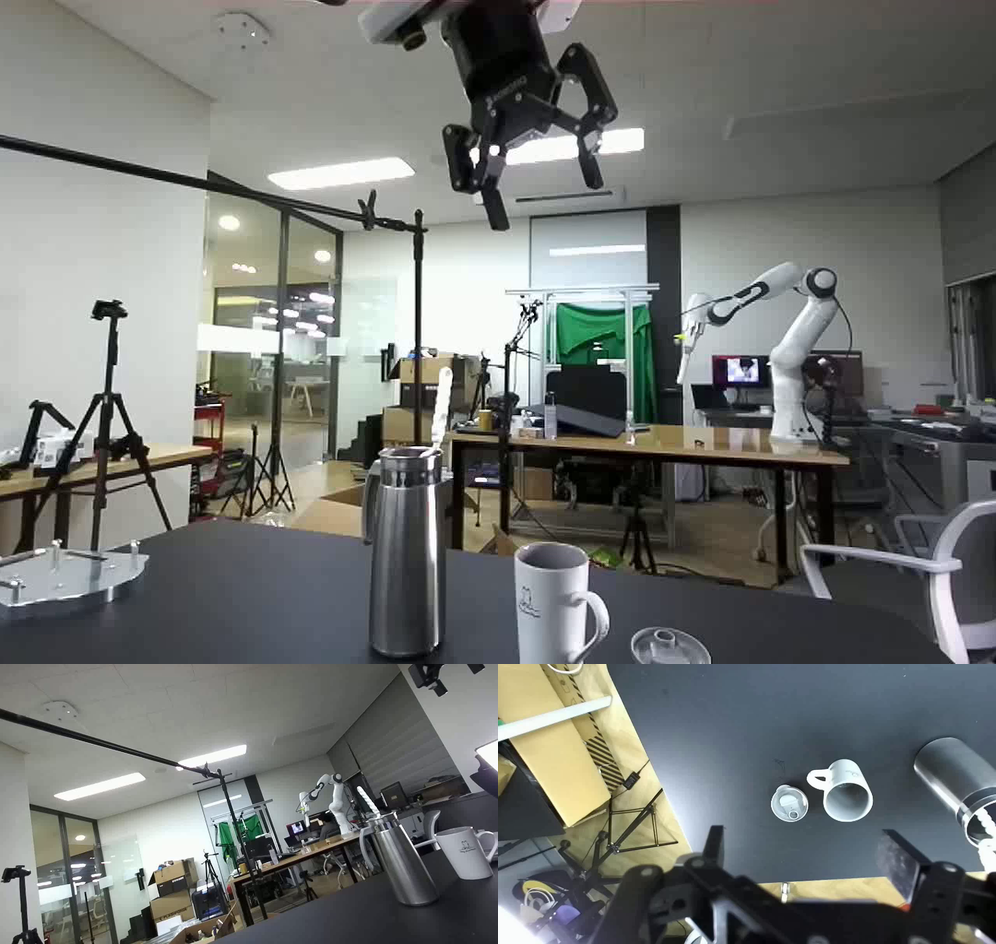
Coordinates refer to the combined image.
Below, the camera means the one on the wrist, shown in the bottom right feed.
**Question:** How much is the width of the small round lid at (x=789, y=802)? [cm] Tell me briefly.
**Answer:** To grasp the small round lid at (x=789, y=802), the gripper must open about 9.0 cm.

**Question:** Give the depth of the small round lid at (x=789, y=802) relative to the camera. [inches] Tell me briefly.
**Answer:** The distance between the lens and the small round lid at (x=789, y=802) is 26.7 in.

